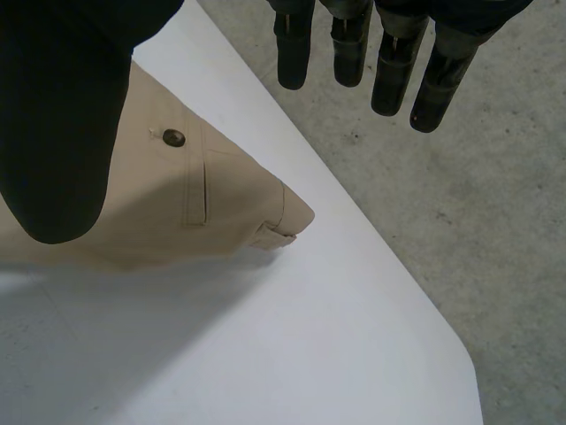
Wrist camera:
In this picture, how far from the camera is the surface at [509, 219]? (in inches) Roughly 22 in from the viewpoint.
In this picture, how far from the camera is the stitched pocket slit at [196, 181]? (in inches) Roughly 9 in from the viewpoint.
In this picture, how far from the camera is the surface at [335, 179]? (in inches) Roughly 26 in from the viewpoint.
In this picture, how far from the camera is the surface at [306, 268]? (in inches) Roughly 14 in from the viewpoint.
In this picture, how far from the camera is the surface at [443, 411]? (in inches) Roughly 16 in from the viewpoint.
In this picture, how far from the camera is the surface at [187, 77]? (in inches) Roughly 18 in from the viewpoint.
